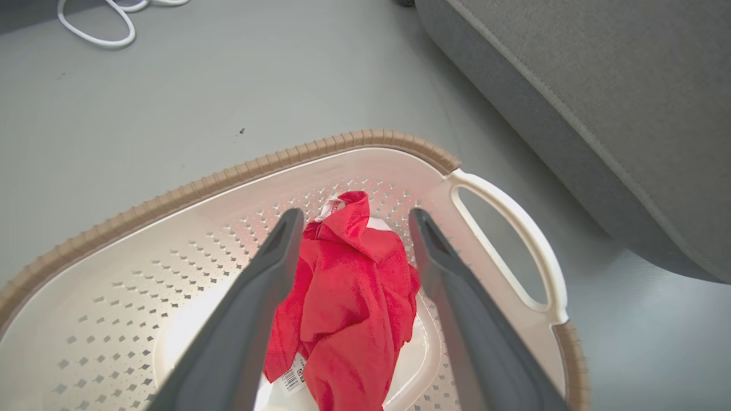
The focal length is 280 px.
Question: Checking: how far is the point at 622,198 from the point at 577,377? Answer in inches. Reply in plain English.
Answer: From the point at 622,198 to the point at 577,377 it is 8.8 inches.

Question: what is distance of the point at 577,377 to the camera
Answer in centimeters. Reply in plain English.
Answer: Looking through the camera, the point at 577,377 is about 15.2 centimeters away.

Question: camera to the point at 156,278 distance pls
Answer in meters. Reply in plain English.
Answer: Looking through the camera, the point at 156,278 is about 0.192 meters away.

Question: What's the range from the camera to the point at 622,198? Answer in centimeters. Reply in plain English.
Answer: In camera coordinates, the point at 622,198 has a depth of 28.5 centimeters.

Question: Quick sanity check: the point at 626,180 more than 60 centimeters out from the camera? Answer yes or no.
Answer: No.

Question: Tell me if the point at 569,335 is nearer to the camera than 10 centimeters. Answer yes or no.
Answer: No.

